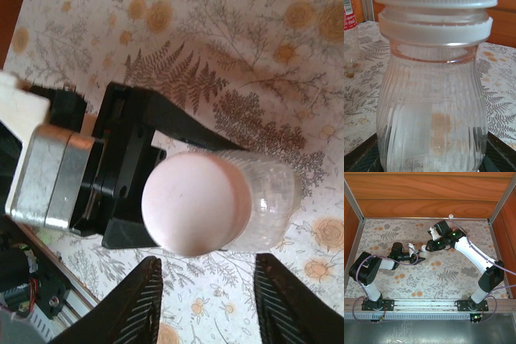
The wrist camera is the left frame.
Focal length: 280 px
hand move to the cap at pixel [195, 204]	0.5cm to the left; 1.6cm up; 1.5cm forward
